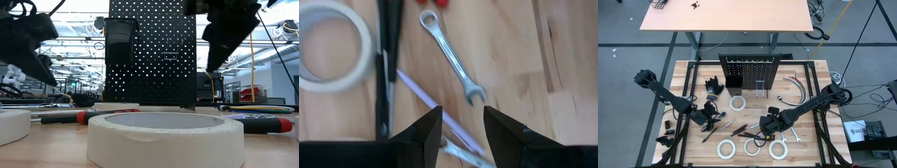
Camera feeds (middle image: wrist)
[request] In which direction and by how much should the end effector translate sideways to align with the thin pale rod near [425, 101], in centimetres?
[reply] 3.9 cm left
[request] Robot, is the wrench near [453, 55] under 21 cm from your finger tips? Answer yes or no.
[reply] yes
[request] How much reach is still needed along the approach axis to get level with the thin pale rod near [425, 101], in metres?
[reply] 0.065 m
